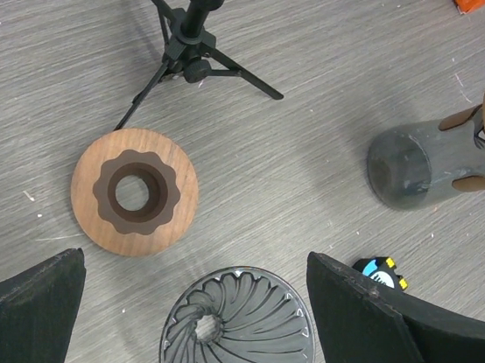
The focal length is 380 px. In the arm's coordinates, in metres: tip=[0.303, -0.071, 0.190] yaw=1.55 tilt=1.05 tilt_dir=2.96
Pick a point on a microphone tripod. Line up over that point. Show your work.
Microphone tripod: pixel (188, 39)
Where the gripper would land: (143, 264)
Error right in the picture ~ 0.021 m
Error up in the picture ~ 0.159 m
Picture right, in the arm's axes = (cos(yaw), sin(yaw)) = (cos(1.55), sin(1.55)) = (0.021, 1.000)
Picture up, in the arm's axes = (-sin(yaw), cos(yaw)) = (-1.000, 0.021)
Move = error right * picture right + error up * picture up = 0.021 * (0.021, 1.000) + 0.159 * (-1.000, 0.021) = (-0.159, 0.024) m
Goal = tip + move = (0.303, -0.071) + (-0.159, 0.024) = (0.144, -0.047) m
Length of the move = sqrt((-0.159)**2 + 0.024**2) = 0.161 m
Lined up before the move (within 0.02 m)? 0.161 >= 0.02, so no
